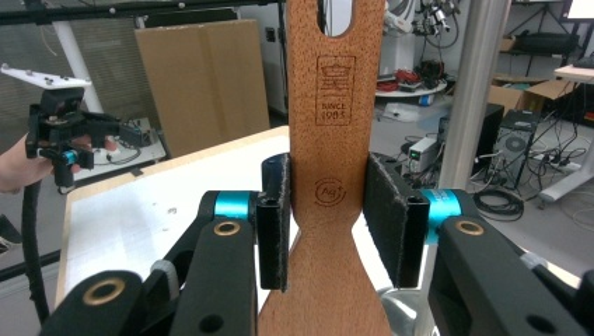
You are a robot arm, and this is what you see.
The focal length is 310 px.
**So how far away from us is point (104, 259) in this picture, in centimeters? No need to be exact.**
47 centimeters from the camera.

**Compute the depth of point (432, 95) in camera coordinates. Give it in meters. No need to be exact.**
Approximately 2.97 meters.

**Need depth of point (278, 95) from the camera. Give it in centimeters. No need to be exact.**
About 251 centimeters from the camera.

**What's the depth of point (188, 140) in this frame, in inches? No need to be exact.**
Maybe 82 inches.

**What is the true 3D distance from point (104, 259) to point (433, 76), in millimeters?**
Best guess: 3319 millimeters.

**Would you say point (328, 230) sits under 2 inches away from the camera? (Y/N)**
N.

